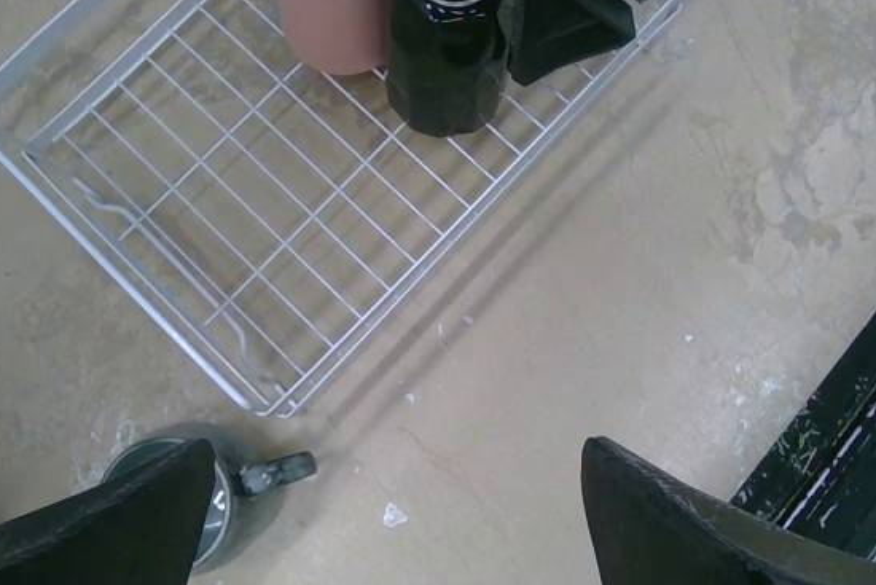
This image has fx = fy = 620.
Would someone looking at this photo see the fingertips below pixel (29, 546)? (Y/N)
N
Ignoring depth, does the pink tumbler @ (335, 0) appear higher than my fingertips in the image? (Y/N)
Y
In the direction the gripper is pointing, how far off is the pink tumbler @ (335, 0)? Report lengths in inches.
12.6 inches
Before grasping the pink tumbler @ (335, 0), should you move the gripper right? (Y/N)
N
